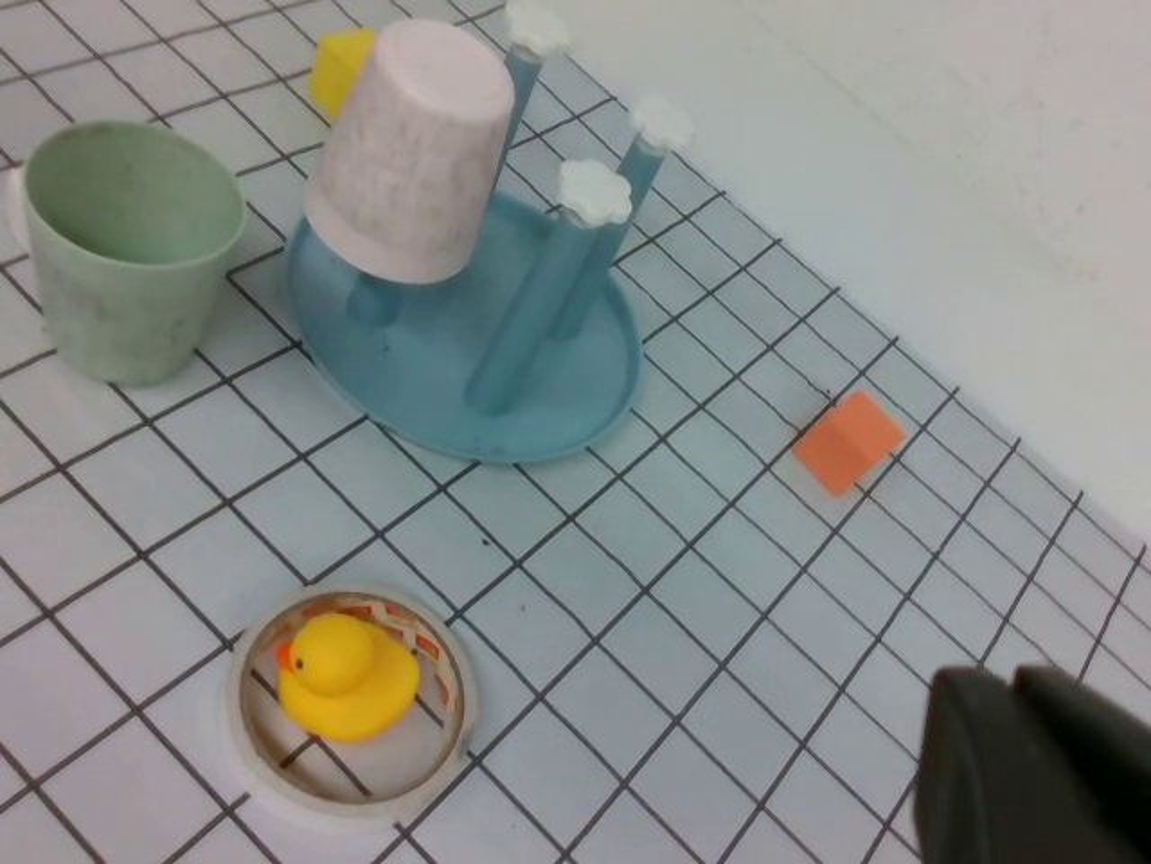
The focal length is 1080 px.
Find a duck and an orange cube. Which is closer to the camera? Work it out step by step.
Duck: at (346, 675), depth ≈ 37.5 cm
Orange cube: at (846, 441), depth ≈ 55.9 cm
Comparison: 37.5 < 55.9
Answer: duck
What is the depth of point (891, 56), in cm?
60.5
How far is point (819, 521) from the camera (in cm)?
56.3
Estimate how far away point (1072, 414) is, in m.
0.648
